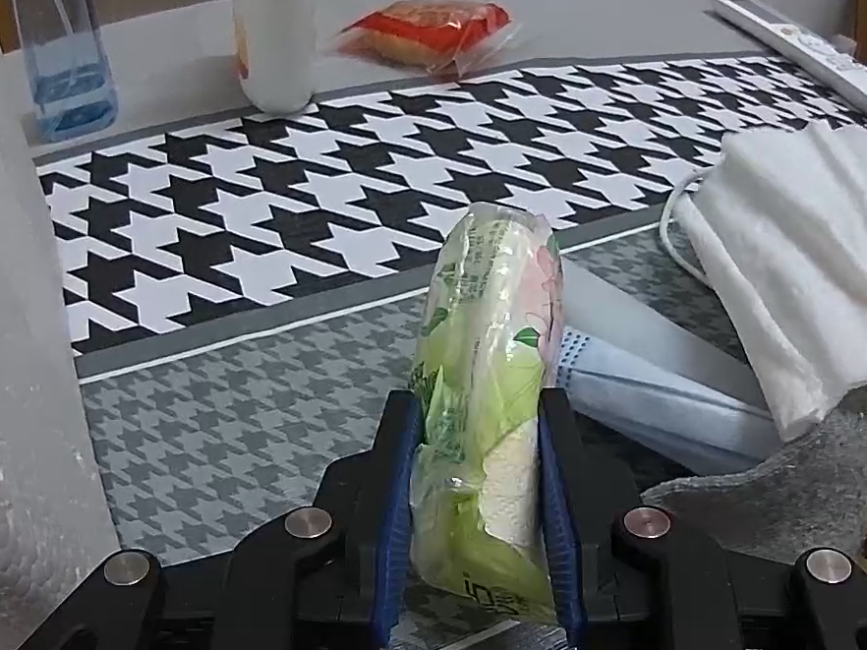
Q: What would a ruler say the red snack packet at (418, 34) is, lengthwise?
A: Around 0.094 metres long.
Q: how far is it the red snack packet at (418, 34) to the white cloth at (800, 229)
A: 0.220 metres
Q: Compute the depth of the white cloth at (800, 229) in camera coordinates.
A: Its depth is about 0.134 metres.
